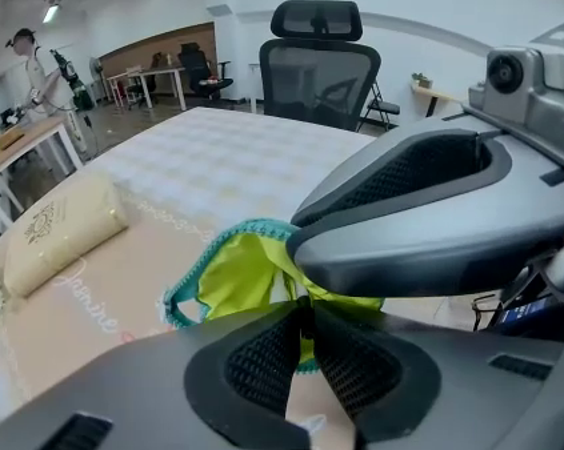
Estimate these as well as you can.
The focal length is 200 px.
How far is pixel <374, 65> from me, looking through this camera? In m, please. No need to be exact.
Answer: Approx. 0.6 metres
How far is pixel <142, 77> from me, looking through this camera? In m, please. No need to be exact.
Answer: Approx. 3.0 metres
How far is pixel <370, 33> from me, looking through this camera? In m, please. No need to be exact.
Answer: Approx. 1.8 metres
How far is pixel <184, 36> from me, looking through this camera? In m, please. No need to be exact.
Answer: Approx. 2.6 metres
How far is pixel <335, 156> from me, looking through this camera? In m, please. No need to be exact.
Answer: Approx. 0.4 metres
How far is pixel <248, 103> from me, looking through this camera? In m, please. No need to be exact.
Answer: Approx. 3.1 metres
